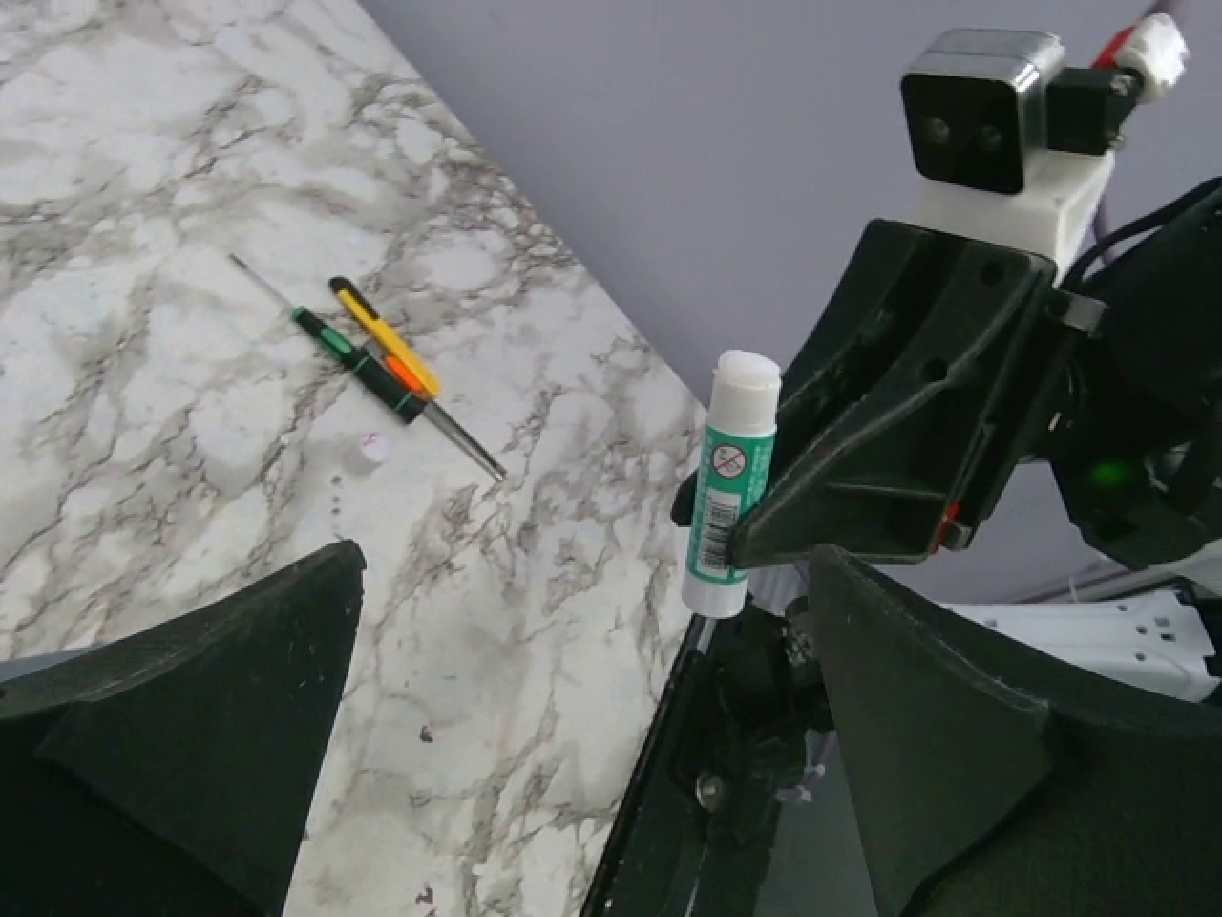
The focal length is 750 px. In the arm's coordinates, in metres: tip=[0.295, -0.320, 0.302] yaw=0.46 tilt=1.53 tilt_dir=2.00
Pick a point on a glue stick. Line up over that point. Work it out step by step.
Glue stick: at (739, 428)
Spot straight below the gripper: (168, 807)
Error right in the picture ≈ 0.044 m
Error up in the picture ≈ 0.053 m
Picture right, in the arm's axes = (cos(yaw), sin(yaw)) = (cos(0.46), sin(0.46)) = (0.896, 0.444)
Picture up, in the arm's axes = (-sin(yaw), cos(yaw)) = (-0.444, 0.896)
Move = error right × picture right + error up × picture up = 0.044 × (0.896, 0.444) + 0.053 × (-0.444, 0.896) = (0.016, 0.067) m
Goal = tip + move = (0.295, -0.320) + (0.016, 0.067) = (0.311, -0.253) m
Distance to move = √(0.016² + 0.067²) = 0.069 m
Lined up before the move (within 0.02 m)? 0.069 ≥ 0.02, so no
